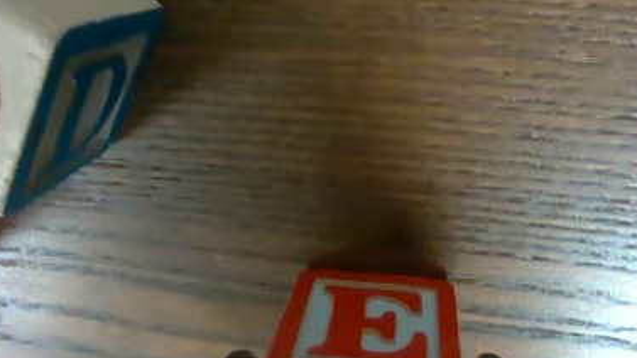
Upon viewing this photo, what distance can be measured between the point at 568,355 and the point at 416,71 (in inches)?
2.57

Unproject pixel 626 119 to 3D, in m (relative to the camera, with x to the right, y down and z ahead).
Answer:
(0.052, -0.010, 0.088)

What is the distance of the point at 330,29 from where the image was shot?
0.299ft

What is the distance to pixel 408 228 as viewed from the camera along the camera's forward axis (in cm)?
10.2

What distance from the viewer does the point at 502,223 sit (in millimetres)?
99

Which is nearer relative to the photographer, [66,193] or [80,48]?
[80,48]

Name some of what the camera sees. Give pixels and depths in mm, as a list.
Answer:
- blue letter (75, 119): 84 mm

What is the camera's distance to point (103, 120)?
94mm

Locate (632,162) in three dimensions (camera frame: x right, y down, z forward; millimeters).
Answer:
(54, -3, 90)

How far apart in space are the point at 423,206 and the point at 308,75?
3.2 cm

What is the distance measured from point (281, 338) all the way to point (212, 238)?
30 mm

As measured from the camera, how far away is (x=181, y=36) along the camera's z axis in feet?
0.315

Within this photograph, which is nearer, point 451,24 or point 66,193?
point 451,24

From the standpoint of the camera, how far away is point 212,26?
3.72 inches

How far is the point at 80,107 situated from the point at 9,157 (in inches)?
0.49

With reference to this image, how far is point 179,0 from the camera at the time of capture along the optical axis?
94 millimetres

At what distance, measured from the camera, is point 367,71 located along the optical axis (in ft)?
0.304
